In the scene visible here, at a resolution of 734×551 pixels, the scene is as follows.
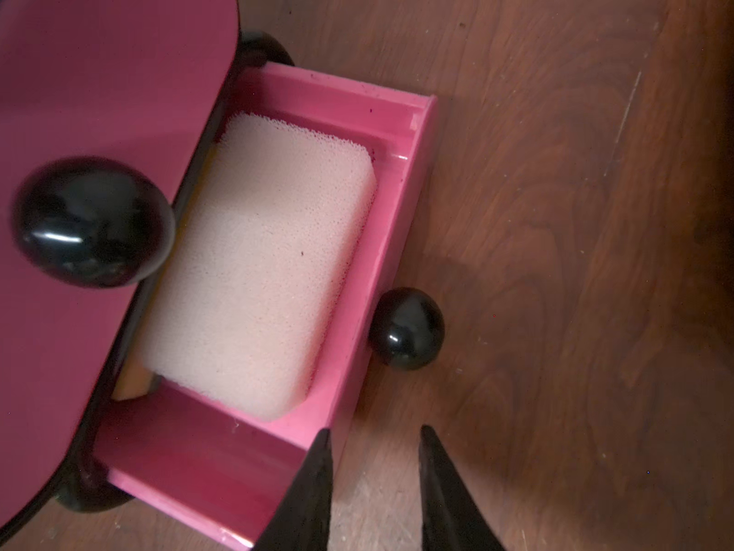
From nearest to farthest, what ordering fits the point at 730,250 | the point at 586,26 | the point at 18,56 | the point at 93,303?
the point at 18,56 < the point at 93,303 < the point at 730,250 < the point at 586,26

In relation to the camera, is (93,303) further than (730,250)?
No

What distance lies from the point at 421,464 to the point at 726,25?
0.733ft

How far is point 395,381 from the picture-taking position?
143 mm

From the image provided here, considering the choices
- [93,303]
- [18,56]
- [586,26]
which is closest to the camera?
[18,56]

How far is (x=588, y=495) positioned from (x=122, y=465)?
6.93 inches

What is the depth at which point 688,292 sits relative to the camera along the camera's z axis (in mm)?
120

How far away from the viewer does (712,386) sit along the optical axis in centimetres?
11.3

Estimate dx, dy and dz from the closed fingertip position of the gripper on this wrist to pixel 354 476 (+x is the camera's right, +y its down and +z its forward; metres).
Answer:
(-0.009, 0.035, 0.044)

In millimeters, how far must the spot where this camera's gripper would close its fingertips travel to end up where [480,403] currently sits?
58

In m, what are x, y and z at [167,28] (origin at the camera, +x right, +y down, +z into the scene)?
(-0.057, -0.067, 0.090)

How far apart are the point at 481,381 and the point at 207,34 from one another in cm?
15.8

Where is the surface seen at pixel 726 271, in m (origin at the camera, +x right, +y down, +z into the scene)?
(0.144, -0.001, 0.119)

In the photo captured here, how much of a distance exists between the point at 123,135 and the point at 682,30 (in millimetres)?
235

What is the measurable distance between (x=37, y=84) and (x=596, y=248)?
187 mm

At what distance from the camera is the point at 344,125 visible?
0.465ft

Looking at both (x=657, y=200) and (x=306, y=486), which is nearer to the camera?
(x=306, y=486)

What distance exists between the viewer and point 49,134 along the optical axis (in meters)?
0.07

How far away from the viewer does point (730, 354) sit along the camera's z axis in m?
0.11

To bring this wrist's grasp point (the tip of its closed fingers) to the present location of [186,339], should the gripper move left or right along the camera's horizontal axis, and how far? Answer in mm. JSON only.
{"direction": "left", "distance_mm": 77}

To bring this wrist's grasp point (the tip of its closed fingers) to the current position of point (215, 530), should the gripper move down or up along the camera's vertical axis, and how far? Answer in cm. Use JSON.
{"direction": "down", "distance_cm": 2.9}

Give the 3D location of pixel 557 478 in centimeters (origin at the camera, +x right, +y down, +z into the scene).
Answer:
(7.6, 7.5, 12.1)

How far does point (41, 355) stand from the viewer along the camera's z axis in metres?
0.09

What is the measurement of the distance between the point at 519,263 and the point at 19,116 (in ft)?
0.54

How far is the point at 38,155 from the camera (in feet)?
0.24

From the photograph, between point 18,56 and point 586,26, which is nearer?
point 18,56

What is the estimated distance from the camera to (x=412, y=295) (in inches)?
4.96
